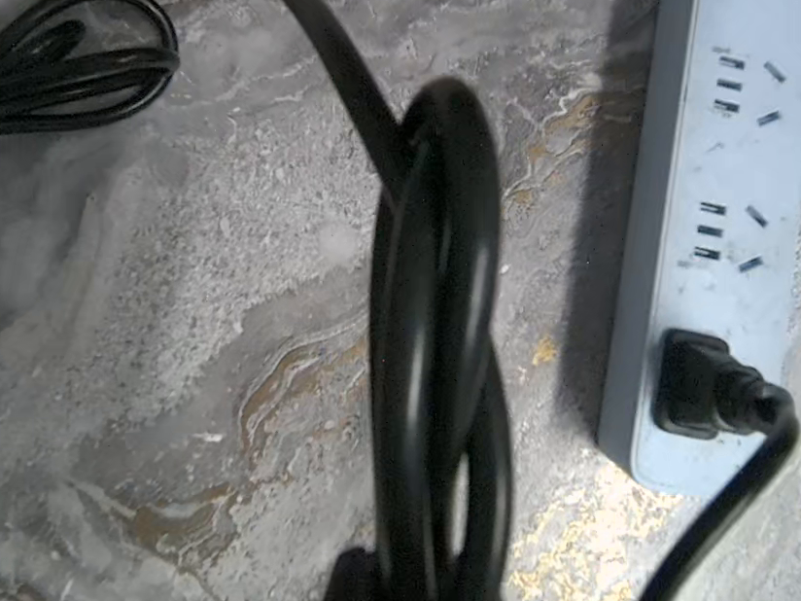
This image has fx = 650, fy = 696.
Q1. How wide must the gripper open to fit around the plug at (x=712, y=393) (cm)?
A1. Approx. 3 centimeters

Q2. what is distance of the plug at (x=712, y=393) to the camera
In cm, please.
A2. Approx. 17 centimeters

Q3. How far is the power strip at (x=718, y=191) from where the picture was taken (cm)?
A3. Approx. 19 centimeters

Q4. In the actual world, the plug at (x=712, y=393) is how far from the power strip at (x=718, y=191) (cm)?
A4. Approx. 5 centimeters

